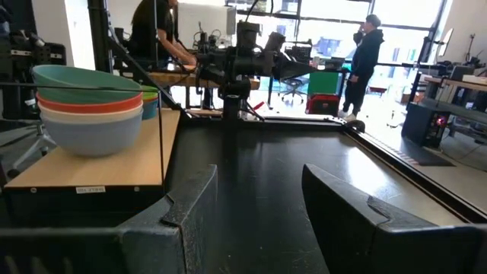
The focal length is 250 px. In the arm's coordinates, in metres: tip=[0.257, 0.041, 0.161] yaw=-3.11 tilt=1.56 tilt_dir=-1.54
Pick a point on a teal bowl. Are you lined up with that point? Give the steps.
Teal bowl: at (78, 96)
Going straight down, the gripper lands: below the picture
Gap right in the picture ≈ -0.247 m
Gap up in the picture ≈ 0.256 m
Picture right, in the arm's axes = (cos(yaw), sin(yaw)) = (cos(-3.11), sin(-3.11)) = (-1.000, -0.032)
Picture up, in the arm's axes = (-sin(yaw), cos(yaw)) = (0.032, -1.000)
Move = gap right × picture right + gap up × picture up = -0.247 × (-1.000, -0.032) + 0.256 × (0.032, -1.000) = (0.255, -0.248) m
New position = tip + move = (0.257, 0.041) + (0.255, -0.248) = (0.512, -0.207) m
Distance to move = √(0.255² + (-0.248)²) = 0.356 m
Lined up (within 0.02 m)? 0.356 ≥ 0.02, so no
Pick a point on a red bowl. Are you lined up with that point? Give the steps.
Red bowl: at (129, 103)
Going straight down, the gripper lands: below the picture
Gap right in the picture ≈ -0.193 m
Gap up in the picture ≈ 0.300 m
Picture right, in the arm's axes = (cos(yaw), sin(yaw)) = (cos(-3.11), sin(-3.11)) = (-1.000, -0.032)
Picture up, in the arm's axes = (-sin(yaw), cos(yaw)) = (0.032, -1.000)
Move = gap right × picture right + gap up × picture up = -0.193 × (-1.000, -0.032) + 0.300 × (0.032, -1.000) = (0.203, -0.294) m
New position = tip + move = (0.257, 0.041) + (0.203, -0.294) = (0.460, -0.253) m
Distance to move = √(0.203² + (-0.294)²) = 0.357 m
Lined up (within 0.02 m)? 0.357 ≥ 0.02, so no
